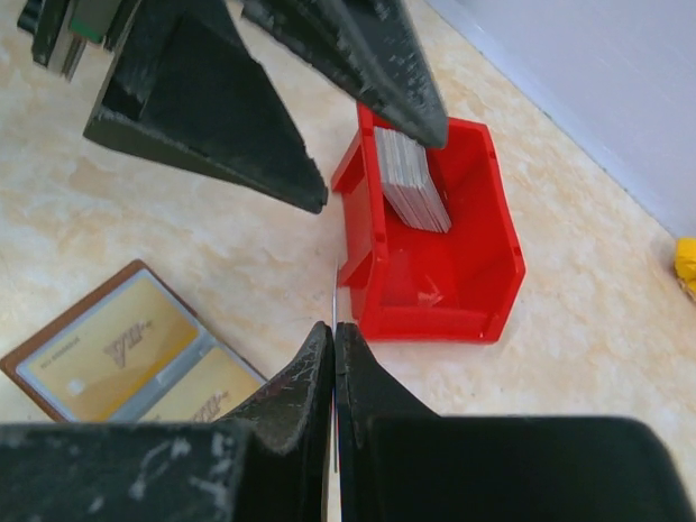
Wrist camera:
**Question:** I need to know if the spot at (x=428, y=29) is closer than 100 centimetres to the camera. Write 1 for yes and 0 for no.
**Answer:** 1

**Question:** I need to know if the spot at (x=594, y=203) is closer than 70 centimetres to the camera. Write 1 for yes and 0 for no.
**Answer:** 1

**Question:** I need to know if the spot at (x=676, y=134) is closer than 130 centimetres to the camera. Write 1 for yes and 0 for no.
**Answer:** 1

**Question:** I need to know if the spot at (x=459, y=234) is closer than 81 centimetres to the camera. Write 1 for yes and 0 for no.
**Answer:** 1

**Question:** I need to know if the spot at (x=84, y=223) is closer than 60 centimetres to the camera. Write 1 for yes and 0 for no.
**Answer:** 1

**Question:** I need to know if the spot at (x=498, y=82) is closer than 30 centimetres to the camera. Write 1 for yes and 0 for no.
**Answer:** 0

